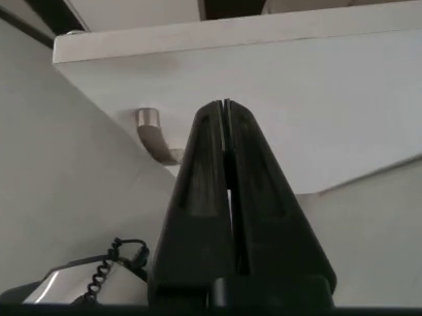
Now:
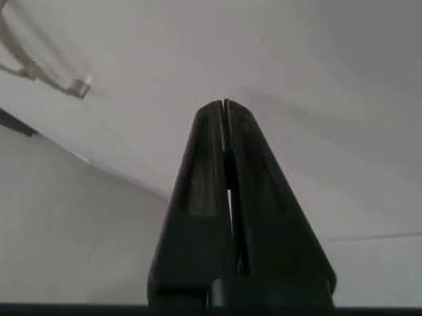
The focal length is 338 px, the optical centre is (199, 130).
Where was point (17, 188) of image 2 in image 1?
[74, 118]
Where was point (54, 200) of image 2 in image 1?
[106, 134]
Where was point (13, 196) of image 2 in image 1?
[70, 125]
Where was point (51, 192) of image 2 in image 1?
[104, 126]
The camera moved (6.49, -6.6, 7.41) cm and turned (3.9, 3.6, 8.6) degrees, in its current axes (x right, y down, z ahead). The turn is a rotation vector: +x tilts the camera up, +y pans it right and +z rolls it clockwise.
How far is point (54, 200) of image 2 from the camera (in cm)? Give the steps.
Match in image 1: (106, 134)
Lens distortion: small
Corrected for the turn = (106, 134) rotated by (-3.9, -3.6, -8.6) degrees = (86, 173)
Disparity in x = 86 - 54 = 32 px
Pixels from centre = 86 - 199 = -113 px
Depth = (focal length · move right - pixels from centre · move ahead) / disparity = (338 · 6.49 - (-113) · 7.41) / 32 = (2193.62 - (-837.33)) / 32 = 3030.95 / 32 = 94.7 cm
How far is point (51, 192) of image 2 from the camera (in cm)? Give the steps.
Match in image 1: (104, 126)
Lens distortion: small
Corrected for the turn = (104, 126) rotated by (-3.9, -3.6, -8.6) degrees = (83, 165)
Disparity in x = 83 - 51 = 32 px
Pixels from centre = 83 - 199 = -116 px
Depth = (focal length · move right - pixels from centre · move ahead) / disparity = (338 · 6.49 - (-116) · 7.41) / 32 = (2193.62 - (-859.56)) / 32 = 3053.18 / 32 = 95.4 cm
